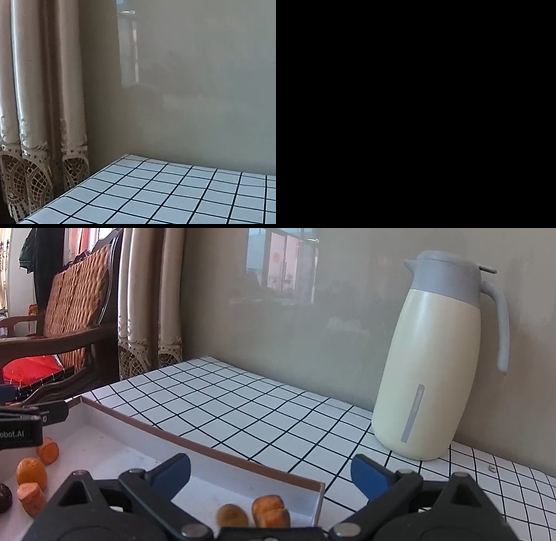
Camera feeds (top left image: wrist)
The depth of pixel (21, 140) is 21.3 inches.
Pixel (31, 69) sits 20.9 inches from the camera.
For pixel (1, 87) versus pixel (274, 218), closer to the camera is pixel (274, 218).
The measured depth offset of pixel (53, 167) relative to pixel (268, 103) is 3.0 inches.
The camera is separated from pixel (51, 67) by 22.4 inches.
